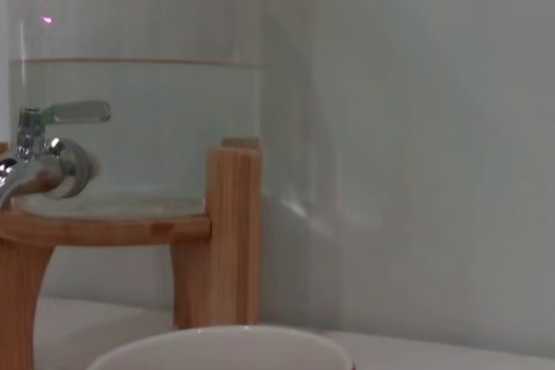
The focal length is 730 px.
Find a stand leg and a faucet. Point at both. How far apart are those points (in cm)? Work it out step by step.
Stand leg: at (216, 270), depth ~ 41.9 cm
Faucet: at (52, 167), depth ~ 39.6 cm
Gap in the image plane ~ 10.1 cm
Depth gap = 41.9 - 39.6 = 2.3 cm
Total distance = sqrt(gap in the image plane**2 + depth gap**2) = sqrt(10.1**2 + 2.3**2) = 10.4 cm
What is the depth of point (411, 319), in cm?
53.5
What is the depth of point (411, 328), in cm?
53.5
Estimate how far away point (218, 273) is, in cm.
41.7
